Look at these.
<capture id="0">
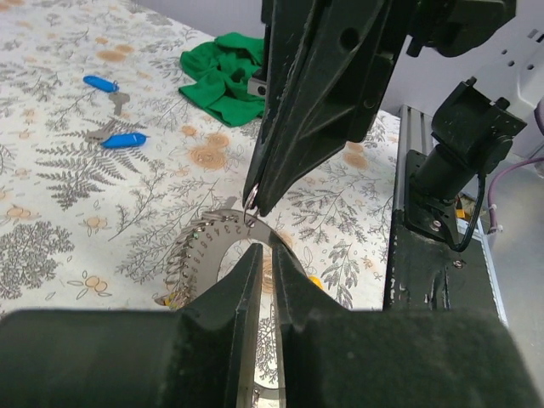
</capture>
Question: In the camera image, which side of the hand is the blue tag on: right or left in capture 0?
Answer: left

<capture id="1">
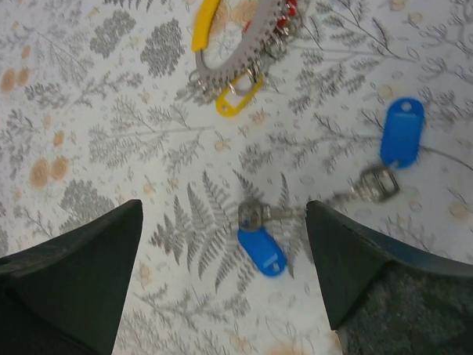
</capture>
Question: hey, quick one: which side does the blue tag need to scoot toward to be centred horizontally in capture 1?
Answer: left

